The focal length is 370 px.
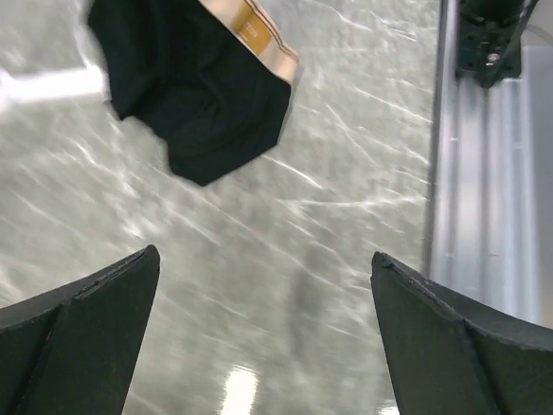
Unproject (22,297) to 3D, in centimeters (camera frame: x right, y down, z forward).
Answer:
(-25.4, 9.0, 36.6)

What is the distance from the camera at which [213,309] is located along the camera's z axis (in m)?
0.342

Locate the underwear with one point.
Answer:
(190, 90)

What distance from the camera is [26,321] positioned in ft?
0.247

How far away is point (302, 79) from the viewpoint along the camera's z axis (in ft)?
1.442

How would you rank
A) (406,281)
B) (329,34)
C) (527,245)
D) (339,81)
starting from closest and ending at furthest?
1. (406,281)
2. (527,245)
3. (339,81)
4. (329,34)

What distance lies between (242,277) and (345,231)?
10.8 centimetres

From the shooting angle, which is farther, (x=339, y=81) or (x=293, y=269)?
(x=339, y=81)

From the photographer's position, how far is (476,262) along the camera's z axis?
33.3 centimetres

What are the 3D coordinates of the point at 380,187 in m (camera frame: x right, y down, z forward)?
(0.105, -0.020, 0.374)

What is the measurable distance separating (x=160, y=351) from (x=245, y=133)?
231mm

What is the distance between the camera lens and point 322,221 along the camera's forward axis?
36.6cm

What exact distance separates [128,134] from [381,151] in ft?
0.943

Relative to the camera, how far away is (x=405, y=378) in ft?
0.350

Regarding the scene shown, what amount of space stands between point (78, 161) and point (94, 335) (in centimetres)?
38.3

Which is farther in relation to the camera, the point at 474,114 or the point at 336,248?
the point at 474,114

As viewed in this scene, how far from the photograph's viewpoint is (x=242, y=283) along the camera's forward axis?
13.74 inches

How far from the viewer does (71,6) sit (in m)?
0.537
